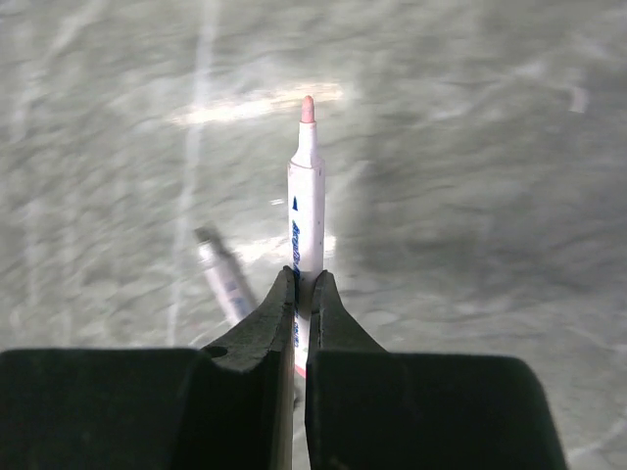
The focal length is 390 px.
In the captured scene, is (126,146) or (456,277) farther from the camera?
(126,146)

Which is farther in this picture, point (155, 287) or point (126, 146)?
point (155, 287)

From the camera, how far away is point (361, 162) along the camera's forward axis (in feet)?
0.56

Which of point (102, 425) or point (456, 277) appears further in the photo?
point (456, 277)

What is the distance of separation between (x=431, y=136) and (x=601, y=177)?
66 mm

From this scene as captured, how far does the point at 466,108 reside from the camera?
15.2cm

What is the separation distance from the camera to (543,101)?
0.475 ft

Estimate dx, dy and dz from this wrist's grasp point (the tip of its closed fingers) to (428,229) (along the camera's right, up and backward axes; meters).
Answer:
(0.053, 0.020, -0.021)

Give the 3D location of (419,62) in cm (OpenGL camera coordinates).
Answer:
(3.9, 6.8, -15.2)

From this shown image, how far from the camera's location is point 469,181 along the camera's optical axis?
0.525ft

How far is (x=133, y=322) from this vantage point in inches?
9.20

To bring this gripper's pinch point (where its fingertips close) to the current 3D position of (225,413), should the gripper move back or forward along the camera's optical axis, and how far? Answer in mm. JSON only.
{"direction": "back", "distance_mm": 105}

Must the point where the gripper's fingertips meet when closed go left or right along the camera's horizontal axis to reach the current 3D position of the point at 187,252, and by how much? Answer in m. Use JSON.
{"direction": "left", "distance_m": 0.067}

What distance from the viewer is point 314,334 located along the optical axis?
88mm

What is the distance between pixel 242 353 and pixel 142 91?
16.5 centimetres

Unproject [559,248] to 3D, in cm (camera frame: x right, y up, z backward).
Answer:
(9.9, -0.6, -15.8)

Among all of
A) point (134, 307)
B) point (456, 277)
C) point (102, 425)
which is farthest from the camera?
point (134, 307)

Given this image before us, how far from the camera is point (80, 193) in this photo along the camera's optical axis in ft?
0.71

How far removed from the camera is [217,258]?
8.02 inches

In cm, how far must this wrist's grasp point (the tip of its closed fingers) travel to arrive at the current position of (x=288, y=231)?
4.5

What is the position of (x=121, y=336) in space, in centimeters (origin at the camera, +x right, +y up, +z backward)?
(-12.5, -6.5, -24.0)

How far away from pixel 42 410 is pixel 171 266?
192 mm

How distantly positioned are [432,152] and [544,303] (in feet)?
0.27

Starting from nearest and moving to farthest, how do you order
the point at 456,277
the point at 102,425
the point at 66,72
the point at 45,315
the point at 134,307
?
the point at 102,425 < the point at 456,277 < the point at 66,72 < the point at 134,307 < the point at 45,315

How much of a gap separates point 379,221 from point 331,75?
0.07 m

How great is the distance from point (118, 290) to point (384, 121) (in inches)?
7.19

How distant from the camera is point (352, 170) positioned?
172 millimetres
